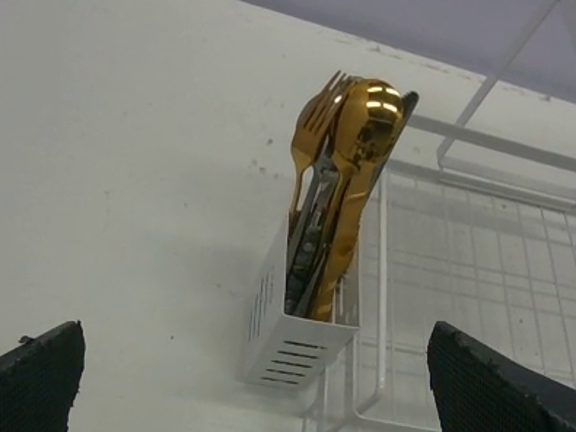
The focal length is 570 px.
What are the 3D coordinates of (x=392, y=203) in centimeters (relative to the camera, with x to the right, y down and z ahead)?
(10.3, -1.1, 56.3)

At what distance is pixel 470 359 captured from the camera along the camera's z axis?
0.11 metres

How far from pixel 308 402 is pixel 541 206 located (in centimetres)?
35.5

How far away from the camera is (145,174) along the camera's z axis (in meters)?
0.50

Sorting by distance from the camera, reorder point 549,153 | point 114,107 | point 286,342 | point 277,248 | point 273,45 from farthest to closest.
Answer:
point 273,45, point 549,153, point 114,107, point 277,248, point 286,342

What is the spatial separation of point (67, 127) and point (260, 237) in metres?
0.20

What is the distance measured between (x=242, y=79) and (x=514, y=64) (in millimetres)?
362

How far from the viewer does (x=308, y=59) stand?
654 millimetres

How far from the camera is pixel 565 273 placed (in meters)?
0.57

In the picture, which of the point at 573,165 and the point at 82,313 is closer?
the point at 82,313

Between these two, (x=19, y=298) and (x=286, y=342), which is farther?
(x=19, y=298)

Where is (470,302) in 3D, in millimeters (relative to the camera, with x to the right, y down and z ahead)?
(167, 80, 519)

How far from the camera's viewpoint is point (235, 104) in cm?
58.2

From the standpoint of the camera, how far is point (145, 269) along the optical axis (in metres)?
0.45

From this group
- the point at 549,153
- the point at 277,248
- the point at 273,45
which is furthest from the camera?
the point at 273,45

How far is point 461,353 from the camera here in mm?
116

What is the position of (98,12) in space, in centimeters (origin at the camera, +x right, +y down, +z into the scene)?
(-19.7, -21.0, 60.5)

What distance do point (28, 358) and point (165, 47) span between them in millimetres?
528

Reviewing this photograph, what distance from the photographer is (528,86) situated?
0.75 meters

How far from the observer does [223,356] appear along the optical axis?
42.6 cm

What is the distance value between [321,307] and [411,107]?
13.9cm

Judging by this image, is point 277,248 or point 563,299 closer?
point 277,248

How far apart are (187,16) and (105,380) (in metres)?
0.41
